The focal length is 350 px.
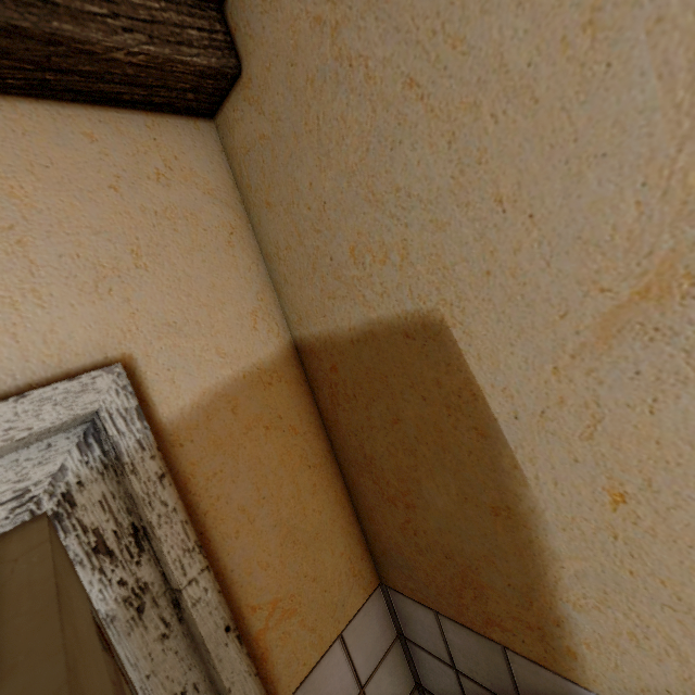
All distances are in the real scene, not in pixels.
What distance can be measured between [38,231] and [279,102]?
0.50 m

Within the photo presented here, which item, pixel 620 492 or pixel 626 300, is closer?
pixel 626 300

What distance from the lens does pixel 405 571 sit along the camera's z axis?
92 cm

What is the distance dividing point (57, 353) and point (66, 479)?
0.21 meters

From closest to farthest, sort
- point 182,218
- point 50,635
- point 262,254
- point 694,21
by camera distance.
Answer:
point 50,635 → point 694,21 → point 182,218 → point 262,254

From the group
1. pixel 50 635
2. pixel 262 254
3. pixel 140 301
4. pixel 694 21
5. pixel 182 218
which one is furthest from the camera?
pixel 262 254

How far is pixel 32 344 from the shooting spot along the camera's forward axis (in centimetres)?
58

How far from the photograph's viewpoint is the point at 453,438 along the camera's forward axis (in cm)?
67

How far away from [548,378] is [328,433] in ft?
1.97

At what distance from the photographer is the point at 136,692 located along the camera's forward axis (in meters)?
0.59

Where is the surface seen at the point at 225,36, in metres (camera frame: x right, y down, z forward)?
(-0.25, -0.63, 0.70)

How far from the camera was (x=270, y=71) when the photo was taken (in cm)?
67

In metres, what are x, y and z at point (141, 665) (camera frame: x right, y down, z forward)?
(-0.37, 0.57, 0.62)

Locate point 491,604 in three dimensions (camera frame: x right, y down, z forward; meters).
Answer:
(0.31, 0.55, 0.74)

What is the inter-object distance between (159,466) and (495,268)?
662 mm

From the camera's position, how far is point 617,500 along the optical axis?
0.50 meters

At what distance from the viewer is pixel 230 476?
0.77m

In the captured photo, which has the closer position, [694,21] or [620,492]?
[694,21]

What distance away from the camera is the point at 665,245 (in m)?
0.38

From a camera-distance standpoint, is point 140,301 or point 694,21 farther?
point 140,301

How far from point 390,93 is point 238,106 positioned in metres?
0.42

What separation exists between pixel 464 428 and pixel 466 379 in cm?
10

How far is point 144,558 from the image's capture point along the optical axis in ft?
2.12
